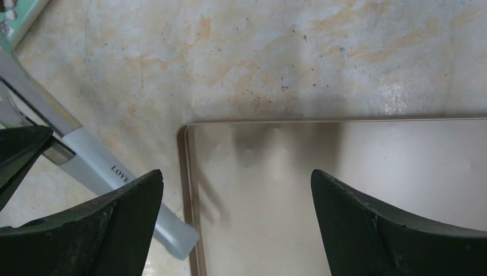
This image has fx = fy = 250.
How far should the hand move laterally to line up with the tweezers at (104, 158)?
Left 0.122 metres.
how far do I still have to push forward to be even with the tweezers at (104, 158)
0.050 metres.
